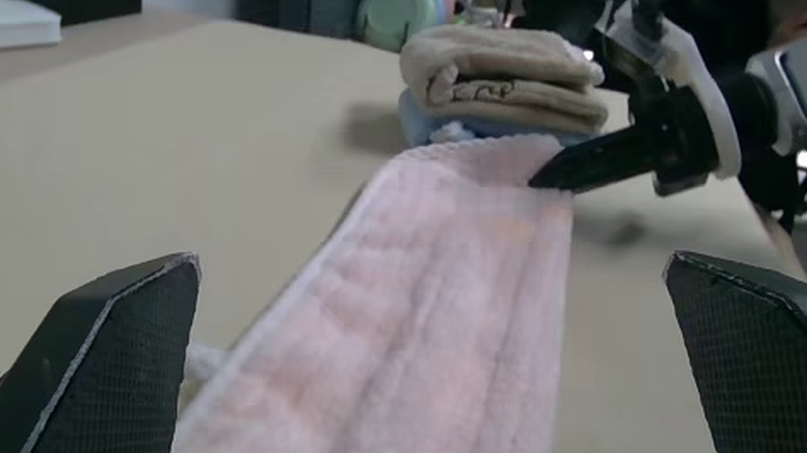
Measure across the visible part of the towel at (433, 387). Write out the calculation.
True span ≈ 12.5 cm
Edge pixels: (220, 370), (556, 398)
Apparent span = sqrt((556 - 220)^2 + (398 - 370)^2) = 337 px
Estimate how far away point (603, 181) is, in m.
0.404
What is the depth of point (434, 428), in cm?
22.9
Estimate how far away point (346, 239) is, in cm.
33.6
